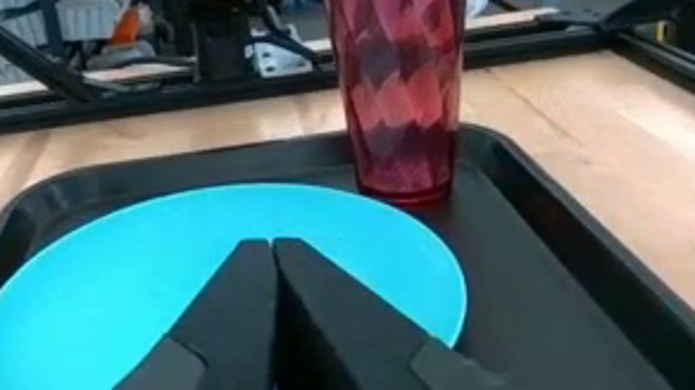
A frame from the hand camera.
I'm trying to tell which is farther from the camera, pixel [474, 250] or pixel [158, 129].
pixel [158, 129]

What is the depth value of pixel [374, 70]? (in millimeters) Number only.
465

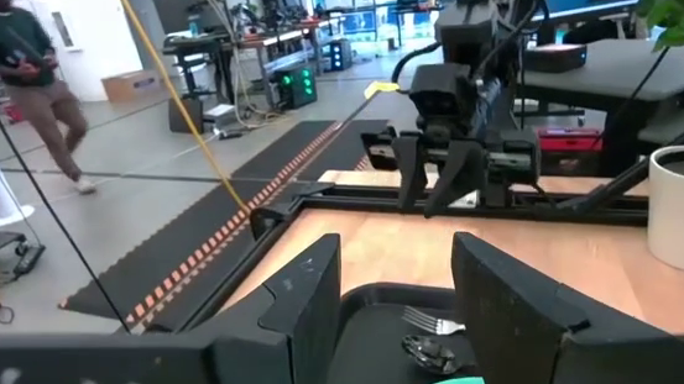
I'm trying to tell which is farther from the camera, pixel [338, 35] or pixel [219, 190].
pixel [338, 35]

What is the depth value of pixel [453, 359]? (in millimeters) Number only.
435

